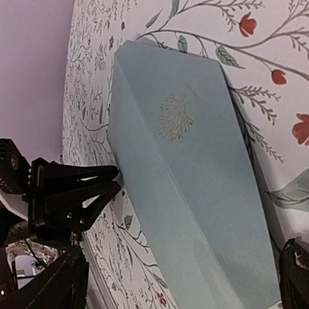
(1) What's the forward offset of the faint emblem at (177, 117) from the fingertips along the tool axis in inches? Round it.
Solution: Approx. 3 inches.
